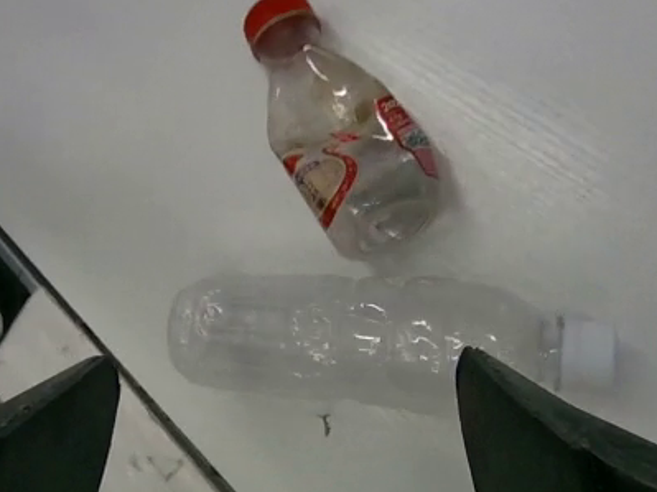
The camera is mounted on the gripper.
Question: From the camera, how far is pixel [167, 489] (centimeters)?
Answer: 37.9 cm

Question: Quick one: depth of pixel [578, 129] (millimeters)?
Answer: 308 mm

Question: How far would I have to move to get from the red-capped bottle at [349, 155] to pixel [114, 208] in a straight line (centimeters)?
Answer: 17.9 cm

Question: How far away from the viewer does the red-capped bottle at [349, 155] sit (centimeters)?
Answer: 30.3 cm

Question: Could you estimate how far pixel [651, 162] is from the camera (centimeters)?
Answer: 29.6 cm

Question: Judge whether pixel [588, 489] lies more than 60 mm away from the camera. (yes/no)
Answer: yes

